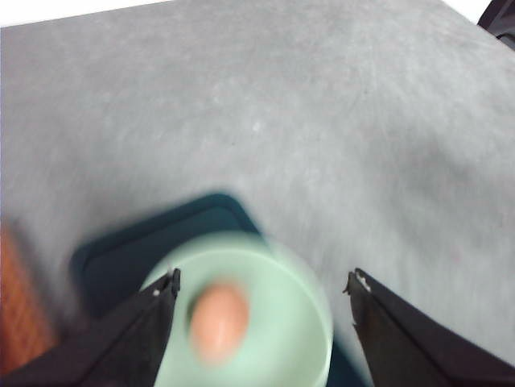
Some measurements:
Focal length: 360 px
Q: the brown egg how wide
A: Approximately 4.4 cm
